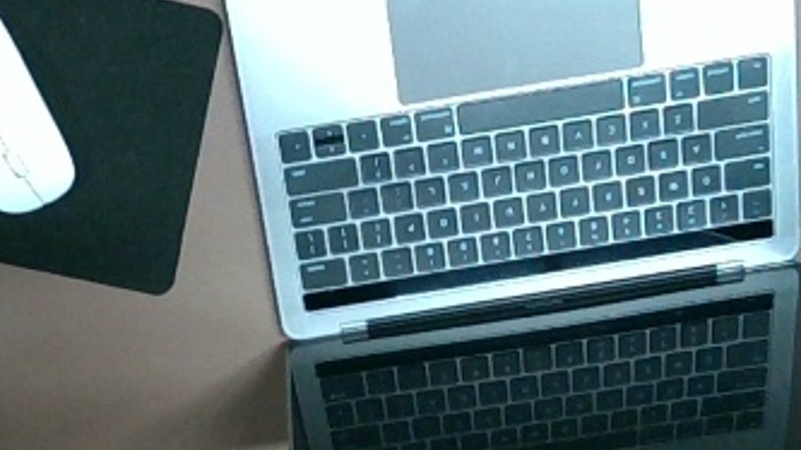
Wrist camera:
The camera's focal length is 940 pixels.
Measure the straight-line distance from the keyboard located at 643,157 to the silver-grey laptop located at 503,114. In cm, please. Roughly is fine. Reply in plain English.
The estimated distance from the silver-grey laptop located at 503,114 to the keyboard located at 643,157 is 8 cm.

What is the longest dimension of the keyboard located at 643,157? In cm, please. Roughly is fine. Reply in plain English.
The real-world length of the keyboard located at 643,157 comes to approximately 27 cm.

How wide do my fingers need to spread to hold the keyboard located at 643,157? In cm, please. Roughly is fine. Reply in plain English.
The span of the keyboard located at 643,157 from edge to edge is 9 cm.

